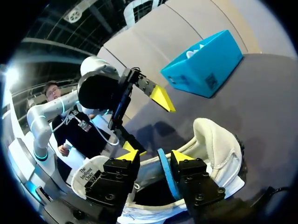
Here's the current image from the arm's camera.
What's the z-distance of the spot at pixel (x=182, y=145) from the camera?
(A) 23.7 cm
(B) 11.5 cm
A
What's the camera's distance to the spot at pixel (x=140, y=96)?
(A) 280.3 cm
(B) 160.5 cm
B
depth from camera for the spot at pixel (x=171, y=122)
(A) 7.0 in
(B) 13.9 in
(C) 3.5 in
B
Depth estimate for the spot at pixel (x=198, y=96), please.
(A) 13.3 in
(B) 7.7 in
A
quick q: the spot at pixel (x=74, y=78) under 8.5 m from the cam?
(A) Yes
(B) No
A
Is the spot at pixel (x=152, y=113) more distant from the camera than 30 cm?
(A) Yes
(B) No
A
